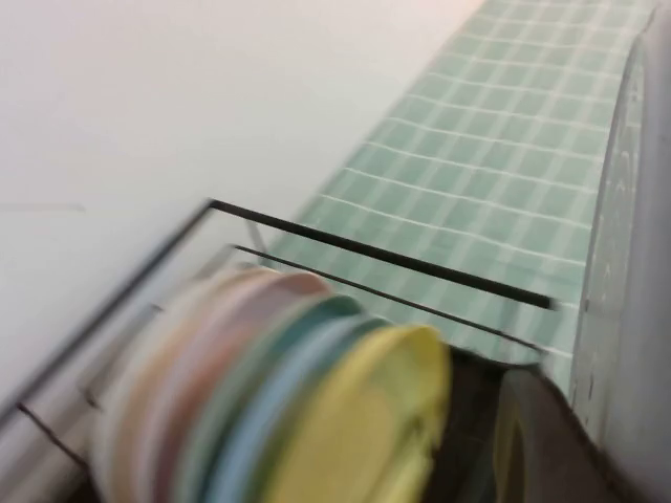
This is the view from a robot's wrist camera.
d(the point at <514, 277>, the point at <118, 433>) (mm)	386
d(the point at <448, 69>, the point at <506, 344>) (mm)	471
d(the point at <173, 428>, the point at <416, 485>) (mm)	177
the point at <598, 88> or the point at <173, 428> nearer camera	point at <173, 428>
